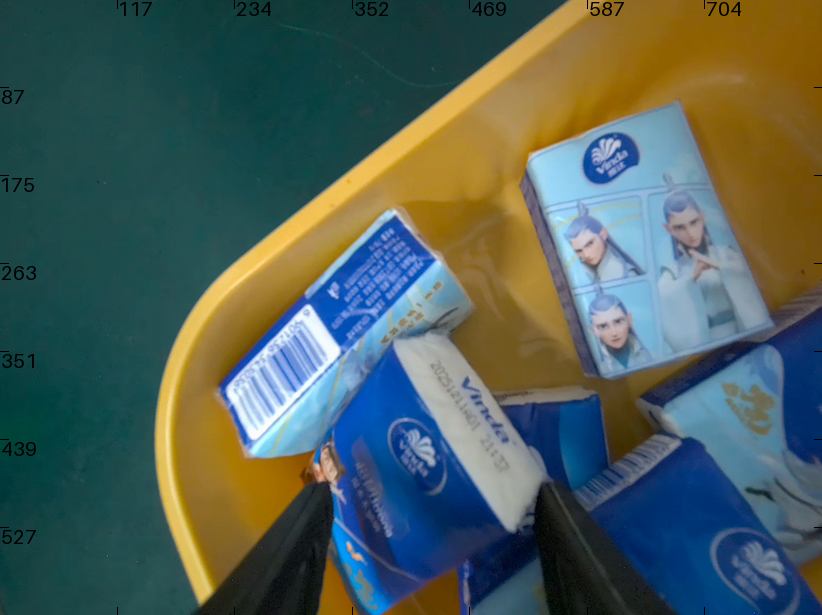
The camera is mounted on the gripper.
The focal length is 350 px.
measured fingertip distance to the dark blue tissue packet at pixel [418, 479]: 1.1 centimeters
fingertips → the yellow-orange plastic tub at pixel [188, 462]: 6.5 centimeters
